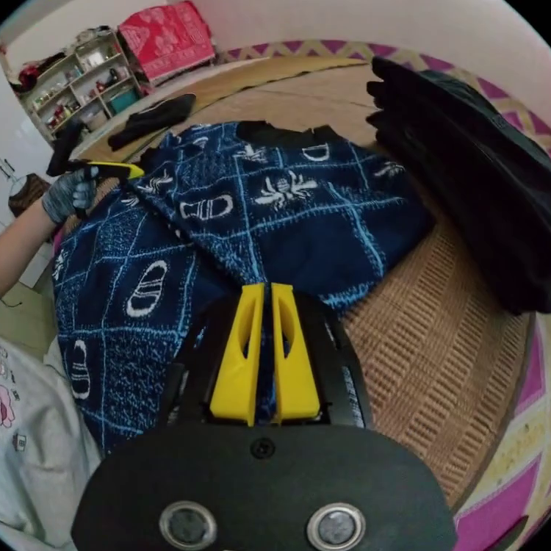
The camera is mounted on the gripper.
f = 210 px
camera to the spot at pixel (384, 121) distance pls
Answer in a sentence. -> The spot at pixel (384, 121) is at a depth of 25.6 cm.
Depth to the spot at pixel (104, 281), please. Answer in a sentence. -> The distance between the lens and the spot at pixel (104, 281) is 23.1 cm.
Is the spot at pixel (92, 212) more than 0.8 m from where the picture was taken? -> No.
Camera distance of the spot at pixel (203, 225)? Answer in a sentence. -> The camera is separated from the spot at pixel (203, 225) by 25.0 cm.
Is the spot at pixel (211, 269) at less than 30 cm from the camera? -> Yes.
